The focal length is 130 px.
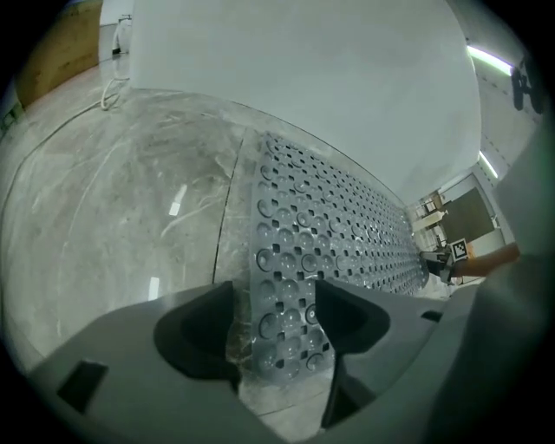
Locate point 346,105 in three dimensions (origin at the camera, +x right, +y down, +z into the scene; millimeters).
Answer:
(176, -294, 253)

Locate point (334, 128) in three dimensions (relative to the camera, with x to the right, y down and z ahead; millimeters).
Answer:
(156, -253, 309)

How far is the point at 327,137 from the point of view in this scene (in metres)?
0.331

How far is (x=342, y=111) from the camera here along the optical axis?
26.8cm

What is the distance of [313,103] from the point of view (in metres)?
0.257

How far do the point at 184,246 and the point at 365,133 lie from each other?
49.9 centimetres

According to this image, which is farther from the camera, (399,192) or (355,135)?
(399,192)

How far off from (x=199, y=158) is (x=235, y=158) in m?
0.048

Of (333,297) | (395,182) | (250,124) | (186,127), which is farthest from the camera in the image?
(395,182)

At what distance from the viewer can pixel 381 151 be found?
1.180ft

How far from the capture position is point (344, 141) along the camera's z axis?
34.1 cm

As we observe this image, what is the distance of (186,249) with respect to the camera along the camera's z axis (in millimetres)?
103

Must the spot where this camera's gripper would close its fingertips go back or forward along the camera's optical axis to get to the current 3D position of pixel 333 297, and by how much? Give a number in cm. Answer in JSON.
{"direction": "back", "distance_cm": 3.5}

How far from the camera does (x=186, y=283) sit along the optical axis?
9.2 centimetres

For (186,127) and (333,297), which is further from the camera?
(186,127)

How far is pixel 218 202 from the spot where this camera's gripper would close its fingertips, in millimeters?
105

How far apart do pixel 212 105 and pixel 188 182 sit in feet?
0.729

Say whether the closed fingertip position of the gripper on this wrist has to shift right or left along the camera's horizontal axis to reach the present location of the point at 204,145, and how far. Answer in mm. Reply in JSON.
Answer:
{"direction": "left", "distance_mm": 112}

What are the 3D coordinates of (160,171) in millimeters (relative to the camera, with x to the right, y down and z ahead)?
(-135, -55, 116)

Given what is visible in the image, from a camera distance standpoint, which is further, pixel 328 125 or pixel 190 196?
pixel 328 125

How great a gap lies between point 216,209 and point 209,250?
0.142 feet

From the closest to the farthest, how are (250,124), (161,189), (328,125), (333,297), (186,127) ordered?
(333,297) < (161,189) < (186,127) < (250,124) < (328,125)

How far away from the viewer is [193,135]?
15.5cm

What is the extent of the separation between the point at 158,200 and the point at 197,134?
119mm

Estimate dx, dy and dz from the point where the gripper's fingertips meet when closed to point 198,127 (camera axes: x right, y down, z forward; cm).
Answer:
(-13.7, -20.1, 5.6)

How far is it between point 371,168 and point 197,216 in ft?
1.860

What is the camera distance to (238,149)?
0.180 meters
